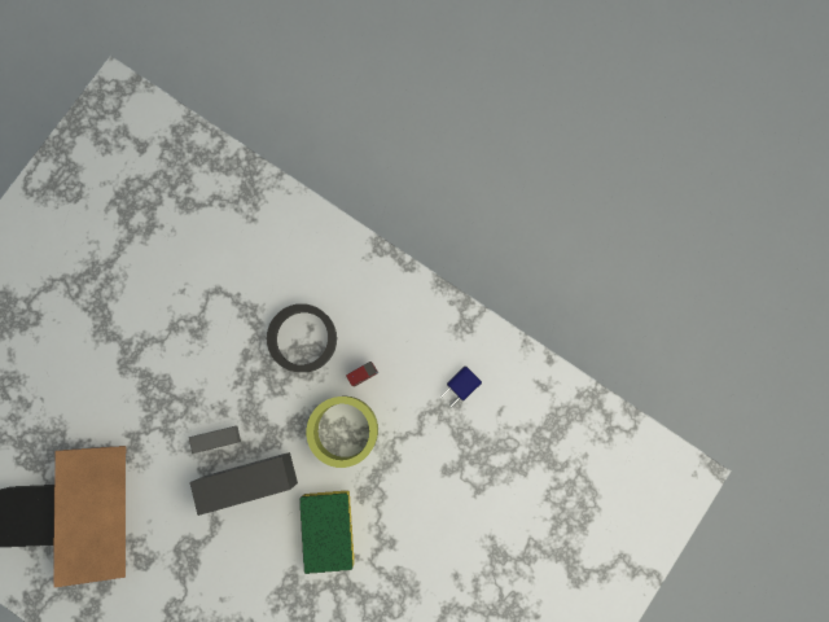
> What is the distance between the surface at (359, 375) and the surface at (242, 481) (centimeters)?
20.8
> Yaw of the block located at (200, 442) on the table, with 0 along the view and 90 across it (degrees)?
73
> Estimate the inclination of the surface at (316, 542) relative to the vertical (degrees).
90
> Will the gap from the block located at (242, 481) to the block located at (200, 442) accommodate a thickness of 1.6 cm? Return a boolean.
true
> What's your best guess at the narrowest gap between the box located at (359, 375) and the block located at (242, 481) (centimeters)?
13.0
